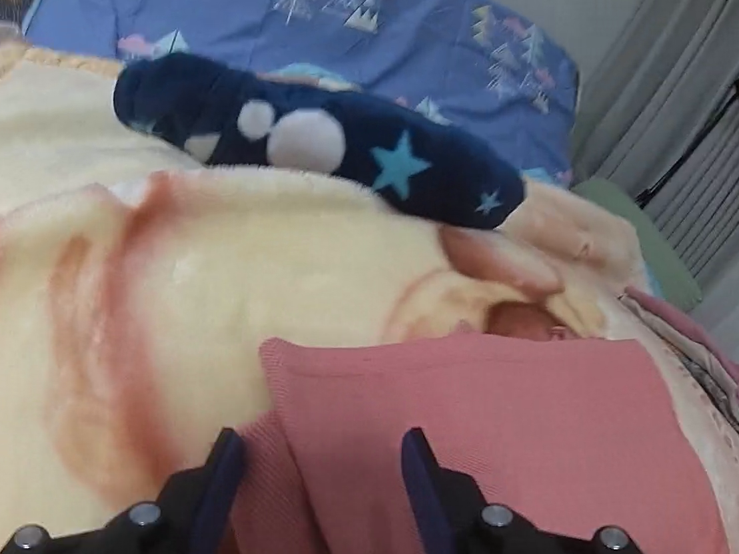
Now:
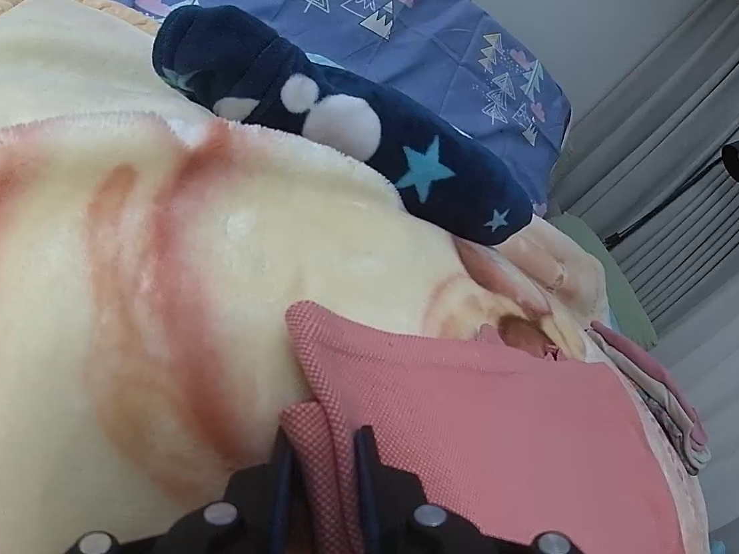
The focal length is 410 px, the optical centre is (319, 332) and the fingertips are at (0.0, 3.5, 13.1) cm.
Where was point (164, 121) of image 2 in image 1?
[106, 189]
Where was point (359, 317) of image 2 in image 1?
[317, 339]
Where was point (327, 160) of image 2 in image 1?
[280, 183]
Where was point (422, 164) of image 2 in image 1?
[394, 161]
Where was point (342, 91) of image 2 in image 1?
[299, 107]
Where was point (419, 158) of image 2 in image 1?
[390, 156]
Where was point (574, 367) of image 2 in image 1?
[580, 345]
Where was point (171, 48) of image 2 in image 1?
[129, 103]
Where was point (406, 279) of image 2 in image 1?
[367, 287]
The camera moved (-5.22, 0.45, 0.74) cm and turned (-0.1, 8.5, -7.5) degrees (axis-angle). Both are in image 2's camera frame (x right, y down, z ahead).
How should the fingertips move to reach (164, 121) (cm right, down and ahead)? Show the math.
Same point in image 1: (106, 189)
Lens distortion: too large to triangulate
Depth by eye ≈ 14.9 cm
Right of the camera ≈ -6.6 cm
Down from the camera ≈ -9.0 cm
From the fingertips = (right, down, depth) − fingertips = (-6.6, -9.0, 14.9) − (0.0, 3.5, 13.1) = (-6.6, -12.5, 1.8) cm
Would the fingertips close on that exact spot? no
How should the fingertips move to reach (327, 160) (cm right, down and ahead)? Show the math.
Same point in image 1: (280, 183)
Lens distortion: small
Corrected for the turn = (280, 183) rotated by (0.1, -8.5, 7.5) degrees = (238, 171)
Parallax in x = 238 − 327 = -89 px
Pixels from centre = 238 − 319 = -81 px
Depth = (focal length × move right − pixels from centre × move ahead) / parallax = (410 × (-5.22) − (-81) × 0.74) / (-89) = (-2140.2 − (-59.94)) / (-89) = -2080.26 / (-89) = 23.4 cm
Right of the camera ≈ 0.5 cm
Down from the camera ≈ -10.5 cm
From the fingertips = (right, down, depth) − fingertips = (0.5, -10.5, 23.4) − (0.0, 3.5, 13.1) = (0.5, -14.0, 10.3) cm
Would the fingertips close on that exact spot? no
